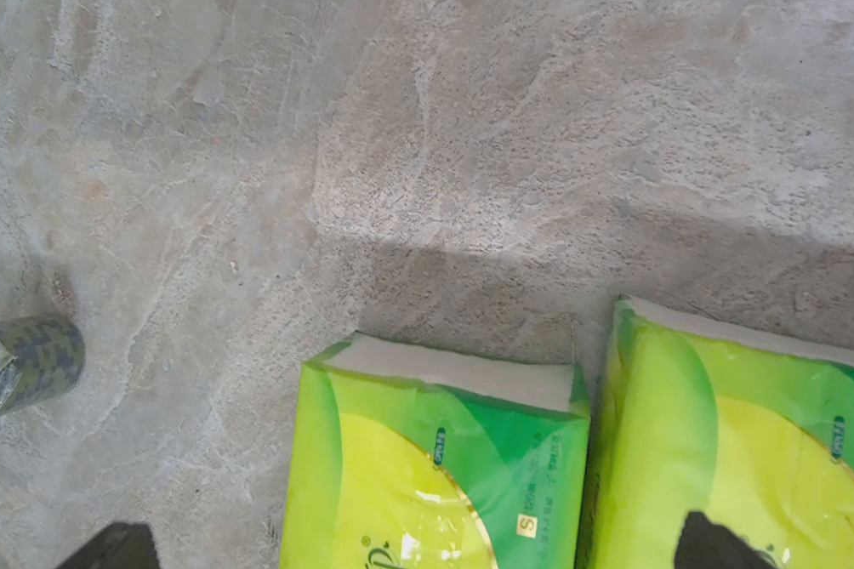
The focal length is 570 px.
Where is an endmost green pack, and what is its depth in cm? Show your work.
Pixel: (438, 441)
Opposite edges: (285, 516), (573, 549)
Size in pixels = √((573 - 285)² + (549 - 516)²) = 290 px
Actual size ≈ 9.1 cm
Distance = focal length · actual size / size in pixels = 570 · 9.1 / 290 = 17.9 cm
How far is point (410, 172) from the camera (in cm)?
24.5
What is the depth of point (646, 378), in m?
0.165
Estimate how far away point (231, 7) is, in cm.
26.3
